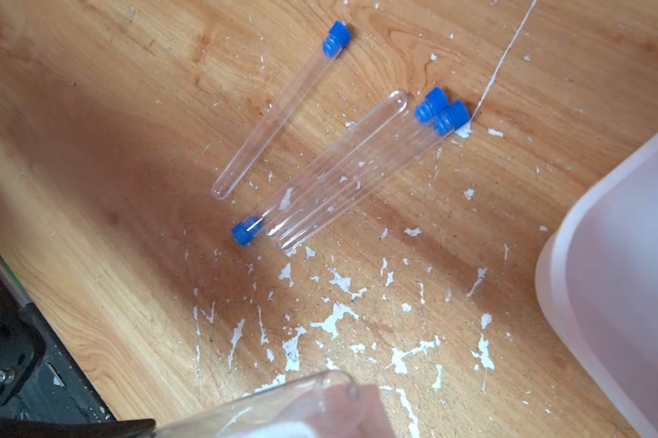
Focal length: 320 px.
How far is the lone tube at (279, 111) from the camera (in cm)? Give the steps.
True size ≈ 16.2 cm
Edge pixels: (214, 196), (346, 27)
Size in the image = √((346 - 214)² + (196 - 27)²) = 214 px
Distance = focal length × true size / size in the image = 320 × 16.2 / 214 = 24.2 cm
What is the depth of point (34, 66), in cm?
35.7
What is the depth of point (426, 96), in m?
0.23
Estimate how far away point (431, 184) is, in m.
0.23
